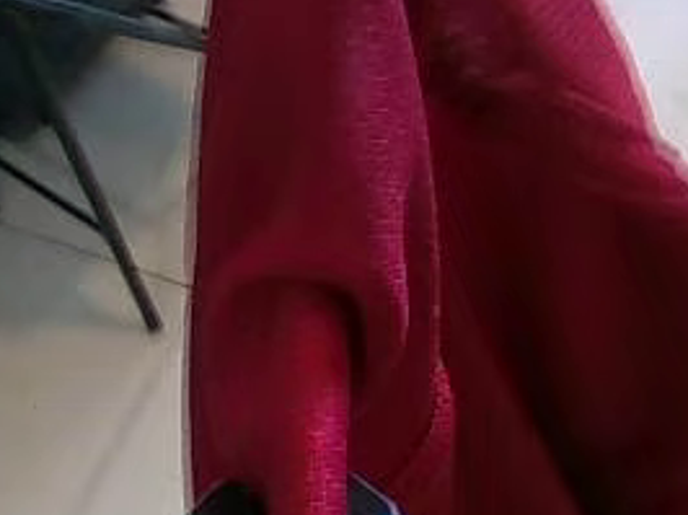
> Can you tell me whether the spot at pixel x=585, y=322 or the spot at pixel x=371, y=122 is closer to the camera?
spot at pixel x=371, y=122
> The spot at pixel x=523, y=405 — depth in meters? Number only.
0.140
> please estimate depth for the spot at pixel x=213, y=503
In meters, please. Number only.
0.083
